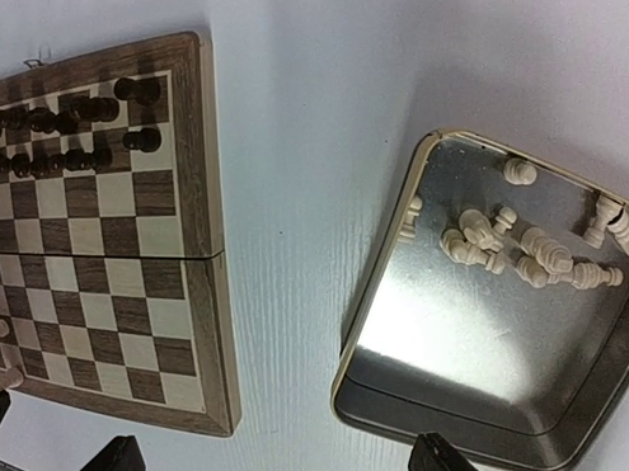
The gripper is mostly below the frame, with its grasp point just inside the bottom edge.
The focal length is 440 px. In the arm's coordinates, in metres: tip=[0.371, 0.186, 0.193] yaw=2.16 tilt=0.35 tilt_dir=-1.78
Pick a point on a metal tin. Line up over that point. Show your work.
Metal tin: pixel (464, 352)
Spot straight below the gripper: (350, 254)
Offset right in the picture ~ 0.082 m
Offset up in the picture ~ -0.066 m
Picture right, in the arm's axes = (cos(yaw), sin(yaw)) = (cos(2.16), sin(2.16)) = (-0.556, 0.831)
Picture up, in the arm's axes = (-sin(yaw), cos(yaw)) = (-0.831, -0.556)
Move = offset right * picture right + offset up * picture up = 0.082 * (-0.556, 0.831) + (-0.066) * (-0.831, -0.556) = (0.009, 0.105) m
Target = tip + move = (0.371, 0.186) + (0.009, 0.105) = (0.380, 0.291) m
Distance to move = sqrt(0.009**2 + 0.105**2) = 0.105 m
Already lined up (within 0.02 m)? 0.105 >= 0.02, so no
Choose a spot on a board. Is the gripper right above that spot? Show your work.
Board: pixel (101, 263)
Spot straight below the gripper: (350, 254)
Offset right in the picture ~ -0.173 m
Offset up in the picture ~ -0.008 m
Picture right, in the arm's axes = (cos(yaw), sin(yaw)) = (cos(2.16), sin(2.16)) = (-0.556, 0.831)
Picture up, in the arm's axes = (-sin(yaw), cos(yaw)) = (-0.831, -0.556)
Move = offset right * picture right + offset up * picture up = -0.173 * (-0.556, 0.831) + (-0.008) * (-0.831, -0.556) = (0.103, -0.139) m
Target = tip + move = (0.371, 0.186) + (0.103, -0.139) = (0.474, 0.047) m
Distance to move = sqrt(0.103**2 + (-0.139)**2) = 0.173 m
Lined up (within 0.02 m)? 0.173 >= 0.02, so no
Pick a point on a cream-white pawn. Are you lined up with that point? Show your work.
Cream-white pawn: pixel (475, 227)
Spot straight below the gripper: (350, 254)
Offset right in the picture ~ 0.072 m
Offset up in the picture ~ 0.027 m
Picture right, in the arm's axes = (cos(yaw), sin(yaw)) = (cos(2.16), sin(2.16)) = (-0.556, 0.831)
Picture up, in the arm's axes = (-sin(yaw), cos(yaw)) = (-0.831, -0.556)
Move = offset right * picture right + offset up * picture up = 0.072 * (-0.556, 0.831) + 0.027 * (-0.831, -0.556) = (-0.062, 0.045) m
Target = tip + move = (0.371, 0.186) + (-0.062, 0.045) = (0.309, 0.231) m
Distance to move = sqrt((-0.062)**2 + 0.045**2) = 0.077 m
Lined up (within 0.02 m)? 0.077 >= 0.02, so no
